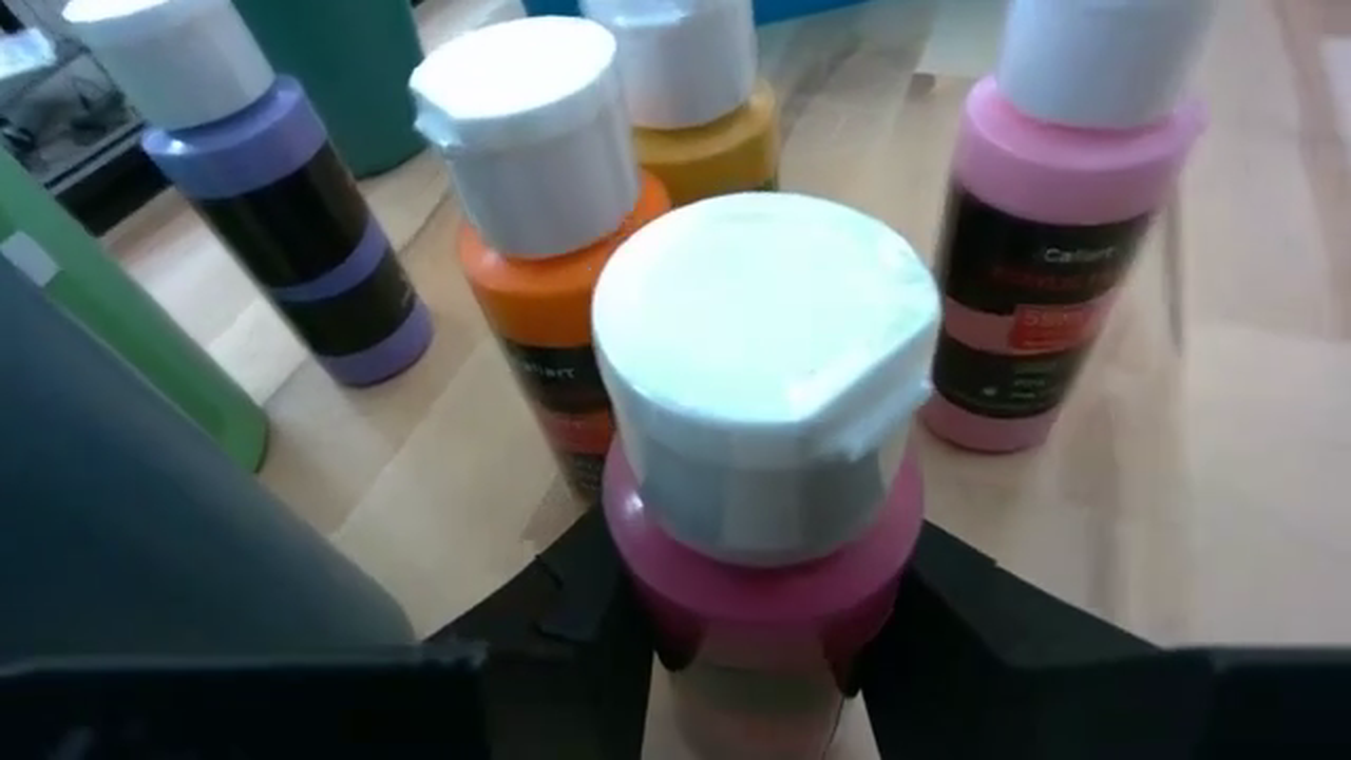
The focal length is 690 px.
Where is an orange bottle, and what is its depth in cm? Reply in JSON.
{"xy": [522, 123], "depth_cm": 7.9}
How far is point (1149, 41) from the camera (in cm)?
8.5
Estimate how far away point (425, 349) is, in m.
0.198
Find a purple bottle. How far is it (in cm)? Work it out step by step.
Position in the image: (237, 146)
Opposite edges: (203, 215), (319, 119)
Span in pixels = sqrt((319 - 203)^2 + (215 - 119)^2) = 151 px
True span ≈ 3.2 cm
Depth = focal length * true span / span in pixels = 690 * 3.2 / 151 = 14.6 cm
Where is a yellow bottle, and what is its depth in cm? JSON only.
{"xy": [701, 102], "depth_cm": 10.7}
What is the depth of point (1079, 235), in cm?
10.6
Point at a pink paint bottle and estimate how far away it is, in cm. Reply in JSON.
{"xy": [1077, 138], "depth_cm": 9.8}
